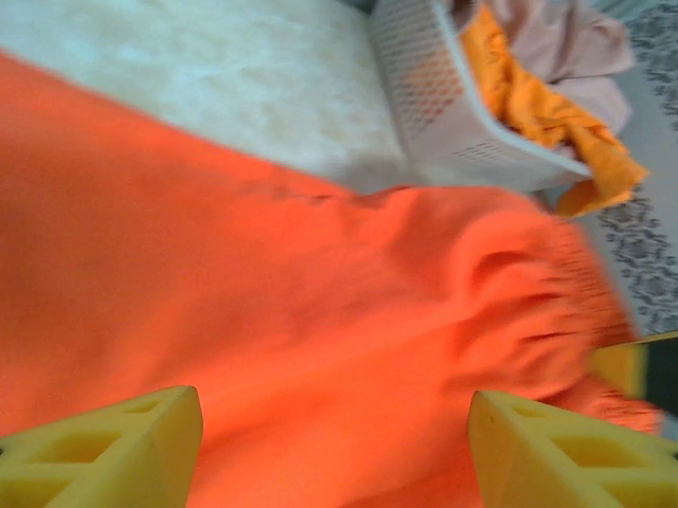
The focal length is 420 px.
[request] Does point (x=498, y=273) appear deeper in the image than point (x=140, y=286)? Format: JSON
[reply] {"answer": true}
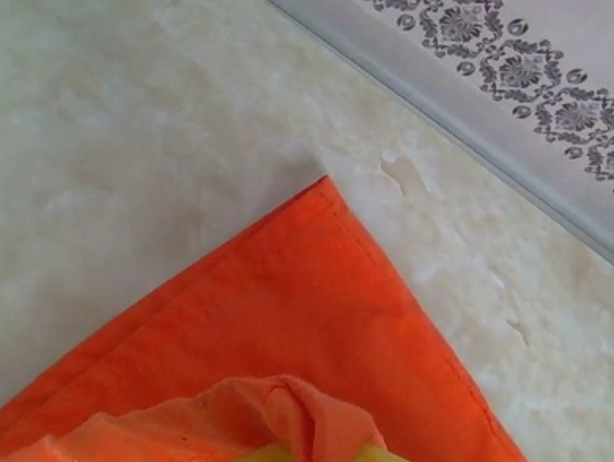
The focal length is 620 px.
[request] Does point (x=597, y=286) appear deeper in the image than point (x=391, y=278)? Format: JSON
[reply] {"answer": true}
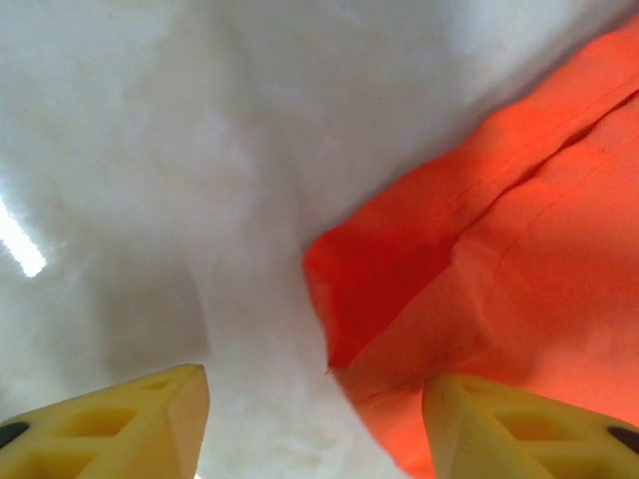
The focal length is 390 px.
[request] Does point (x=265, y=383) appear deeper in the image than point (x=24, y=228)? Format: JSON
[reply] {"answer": true}
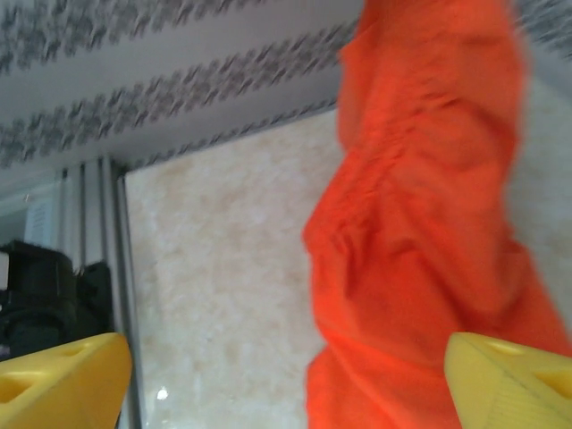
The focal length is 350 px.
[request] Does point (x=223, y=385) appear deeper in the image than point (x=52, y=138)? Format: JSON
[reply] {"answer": false}
